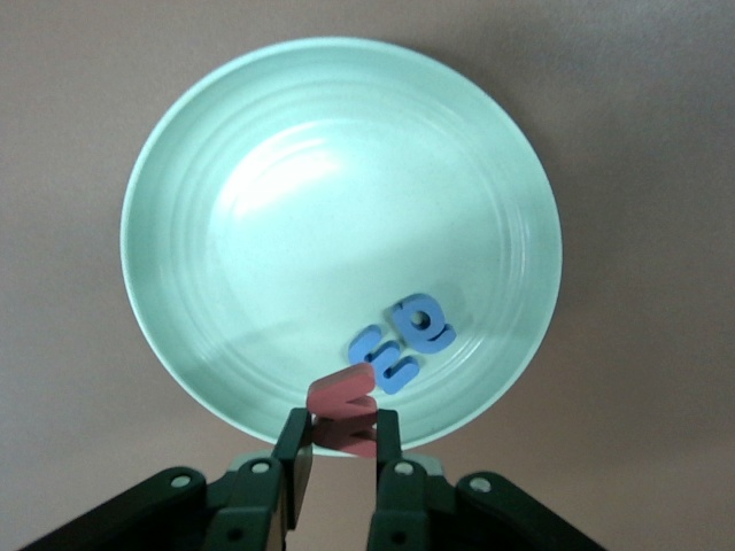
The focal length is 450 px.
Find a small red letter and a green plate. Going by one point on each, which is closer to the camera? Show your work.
Small red letter: at (343, 404), depth ≈ 15.1 cm
Green plate: at (229, 160), depth ≈ 20.5 cm
Depths: 15.1 < 20.5
Answer: small red letter
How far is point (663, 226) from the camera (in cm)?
21.6
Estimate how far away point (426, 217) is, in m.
0.214
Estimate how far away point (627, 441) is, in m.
0.261
